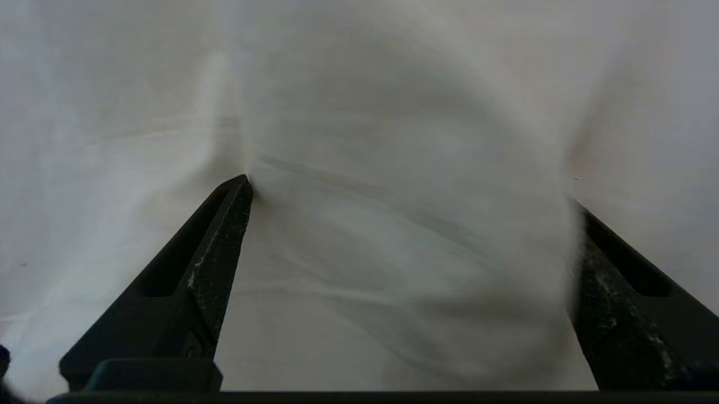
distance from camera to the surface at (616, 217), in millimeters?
124 mm
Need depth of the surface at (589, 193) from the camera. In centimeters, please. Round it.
13 cm
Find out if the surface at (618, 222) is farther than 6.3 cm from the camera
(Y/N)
Y
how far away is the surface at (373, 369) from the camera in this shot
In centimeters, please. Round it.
13 cm
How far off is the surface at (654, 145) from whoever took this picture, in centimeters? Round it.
12 cm
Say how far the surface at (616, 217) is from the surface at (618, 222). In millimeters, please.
2 mm
